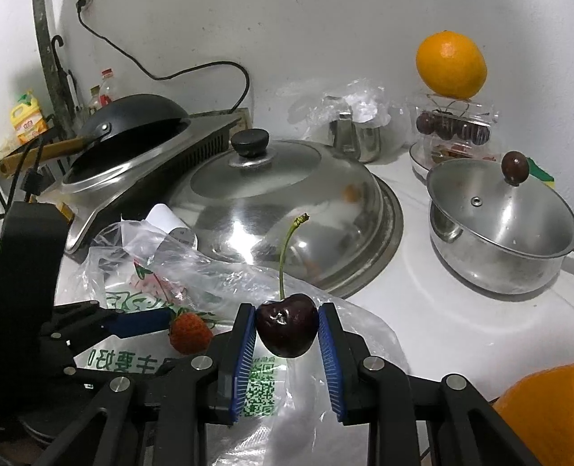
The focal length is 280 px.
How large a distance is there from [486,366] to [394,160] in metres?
0.35

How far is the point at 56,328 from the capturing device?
12.4 cm

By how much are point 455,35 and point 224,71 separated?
467mm

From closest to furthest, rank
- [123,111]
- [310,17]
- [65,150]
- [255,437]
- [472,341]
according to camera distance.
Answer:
[255,437] < [472,341] < [65,150] < [310,17] < [123,111]

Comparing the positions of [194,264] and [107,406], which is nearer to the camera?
[107,406]

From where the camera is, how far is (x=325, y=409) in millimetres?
150

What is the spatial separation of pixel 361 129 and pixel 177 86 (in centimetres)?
49.2

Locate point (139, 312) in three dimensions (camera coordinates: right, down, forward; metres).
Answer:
(-0.111, 0.060, 0.182)

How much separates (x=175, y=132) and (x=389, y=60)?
15.33 inches

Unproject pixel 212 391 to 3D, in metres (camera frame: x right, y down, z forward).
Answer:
(-0.021, 0.045, 0.067)

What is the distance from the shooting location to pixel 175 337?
18.4 cm

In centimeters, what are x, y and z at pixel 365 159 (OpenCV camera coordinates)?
(12.5, -11.7, 41.8)

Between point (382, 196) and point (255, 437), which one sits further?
point (382, 196)

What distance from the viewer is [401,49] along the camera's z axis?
14.18 inches

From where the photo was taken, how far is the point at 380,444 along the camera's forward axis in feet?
0.14

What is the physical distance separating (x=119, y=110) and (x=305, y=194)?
43.1 centimetres

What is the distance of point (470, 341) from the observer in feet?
0.55

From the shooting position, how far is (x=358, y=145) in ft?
1.30

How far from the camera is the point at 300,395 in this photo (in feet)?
0.52

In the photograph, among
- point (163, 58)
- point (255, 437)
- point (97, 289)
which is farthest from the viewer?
point (163, 58)

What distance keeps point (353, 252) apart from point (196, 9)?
610 mm

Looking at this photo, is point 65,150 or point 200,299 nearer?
point 200,299

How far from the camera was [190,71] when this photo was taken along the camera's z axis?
549 mm
